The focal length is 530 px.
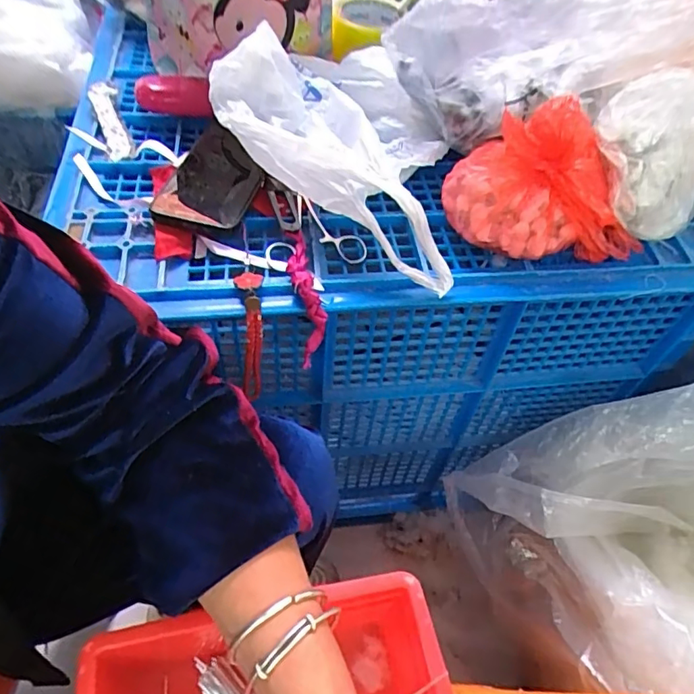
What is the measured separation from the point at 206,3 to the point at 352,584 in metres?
0.558

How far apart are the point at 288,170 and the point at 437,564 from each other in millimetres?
627

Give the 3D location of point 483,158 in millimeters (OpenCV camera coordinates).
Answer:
(117, -162, 457)

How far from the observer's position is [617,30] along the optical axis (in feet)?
1.450

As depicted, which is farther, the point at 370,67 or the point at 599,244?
the point at 370,67

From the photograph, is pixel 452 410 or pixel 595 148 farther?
pixel 452 410

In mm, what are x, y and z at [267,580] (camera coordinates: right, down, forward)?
(-44, 130, 297)

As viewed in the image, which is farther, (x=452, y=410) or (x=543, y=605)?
(x=452, y=410)

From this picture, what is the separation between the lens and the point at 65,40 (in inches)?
29.96

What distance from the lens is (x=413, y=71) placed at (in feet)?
1.601

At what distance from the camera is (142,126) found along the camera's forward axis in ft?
1.886

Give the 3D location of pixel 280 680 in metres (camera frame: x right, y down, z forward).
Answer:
(-0.033, 0.167, 0.267)

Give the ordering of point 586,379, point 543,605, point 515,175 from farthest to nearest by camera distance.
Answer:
point 586,379 → point 543,605 → point 515,175

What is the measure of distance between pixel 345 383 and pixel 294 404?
0.191ft

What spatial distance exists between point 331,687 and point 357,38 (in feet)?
2.001

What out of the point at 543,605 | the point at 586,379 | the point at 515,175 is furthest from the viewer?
the point at 586,379

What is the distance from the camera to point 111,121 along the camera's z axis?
541mm

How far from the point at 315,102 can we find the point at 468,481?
1.420 ft

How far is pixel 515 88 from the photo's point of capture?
47.7cm

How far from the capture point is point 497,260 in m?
0.475

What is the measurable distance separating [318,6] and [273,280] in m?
0.341

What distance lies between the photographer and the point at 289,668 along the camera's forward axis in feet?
0.879

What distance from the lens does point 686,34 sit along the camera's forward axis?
415 mm
